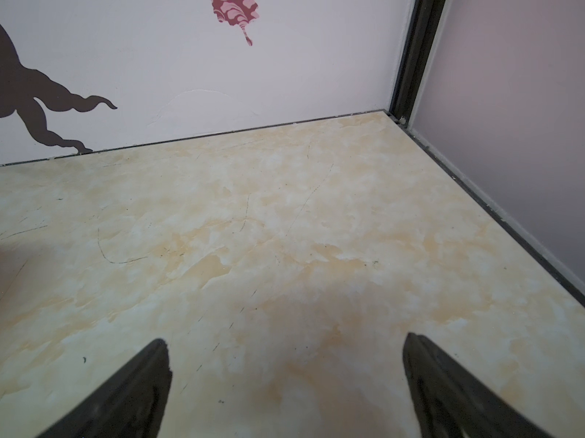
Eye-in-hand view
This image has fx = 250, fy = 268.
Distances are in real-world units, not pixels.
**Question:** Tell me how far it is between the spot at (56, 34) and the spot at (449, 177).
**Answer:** 0.548 m

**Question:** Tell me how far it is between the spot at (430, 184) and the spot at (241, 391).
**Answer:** 0.289 m

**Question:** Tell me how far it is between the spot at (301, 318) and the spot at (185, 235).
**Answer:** 0.148 m

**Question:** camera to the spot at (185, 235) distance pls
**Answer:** 0.262 m

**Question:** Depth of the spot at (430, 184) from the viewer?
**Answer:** 0.306 m

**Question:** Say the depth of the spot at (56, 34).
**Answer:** 0.316 m

